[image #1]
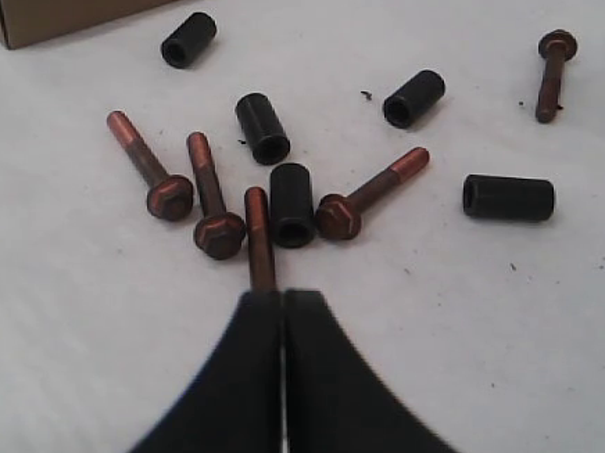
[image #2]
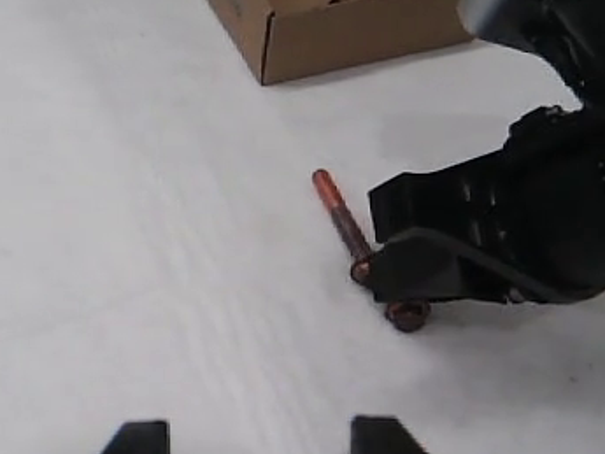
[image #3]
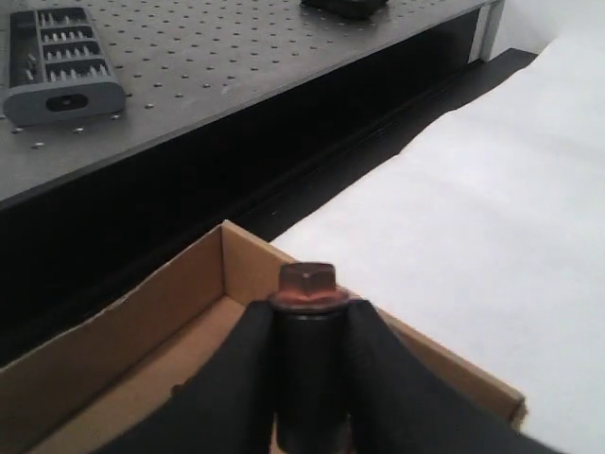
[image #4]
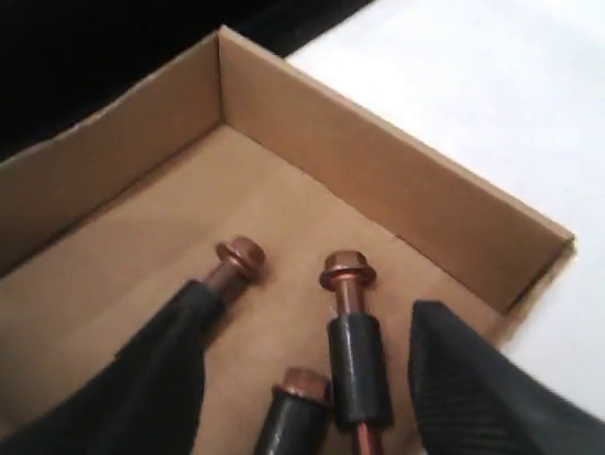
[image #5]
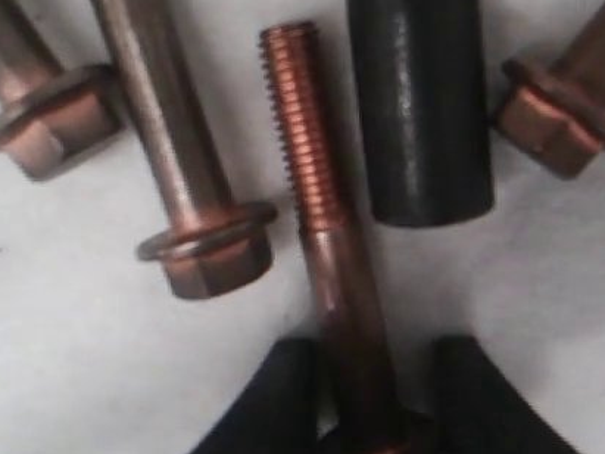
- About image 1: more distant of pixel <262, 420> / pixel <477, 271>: pixel <477, 271>
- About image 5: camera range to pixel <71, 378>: 12.6 cm
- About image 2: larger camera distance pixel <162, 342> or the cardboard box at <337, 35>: the cardboard box at <337, 35>
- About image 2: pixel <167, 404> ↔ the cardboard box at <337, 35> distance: 23.8 cm
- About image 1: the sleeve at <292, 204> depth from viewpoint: 26.6 cm
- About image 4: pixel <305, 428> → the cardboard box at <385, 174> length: 8.9 cm
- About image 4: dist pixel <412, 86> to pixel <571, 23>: 11.1 cm
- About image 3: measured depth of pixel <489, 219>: 32.3 cm
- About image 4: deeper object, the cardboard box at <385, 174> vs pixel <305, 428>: the cardboard box at <385, 174>
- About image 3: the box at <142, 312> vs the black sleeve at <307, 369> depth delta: 11.0 cm
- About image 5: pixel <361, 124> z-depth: 10.0 cm
